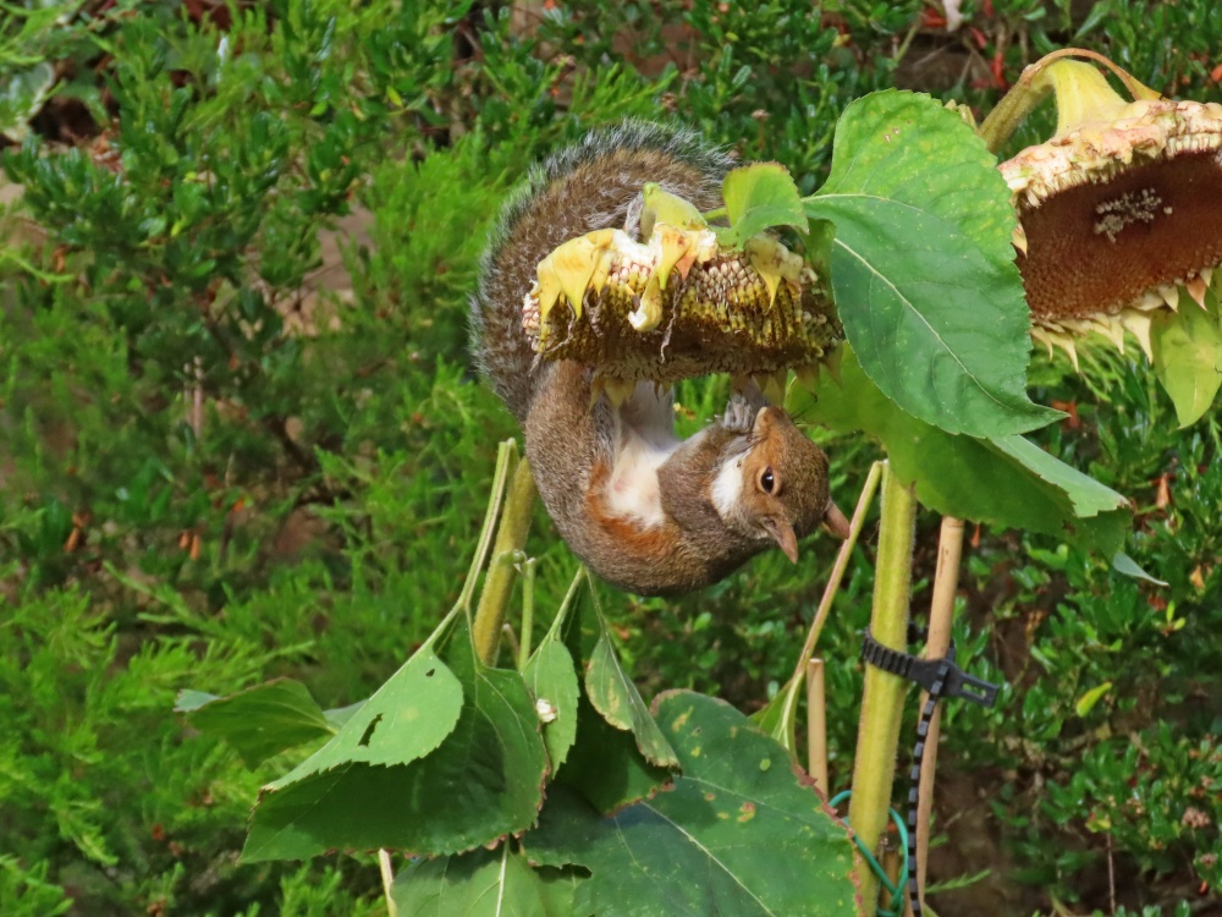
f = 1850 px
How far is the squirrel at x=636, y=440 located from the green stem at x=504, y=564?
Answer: 15.5 cm.
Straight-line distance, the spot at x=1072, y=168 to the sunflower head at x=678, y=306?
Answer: 25.7 cm.
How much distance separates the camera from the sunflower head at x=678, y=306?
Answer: 91.4 cm.
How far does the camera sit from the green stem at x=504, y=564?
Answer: 119.0 cm.
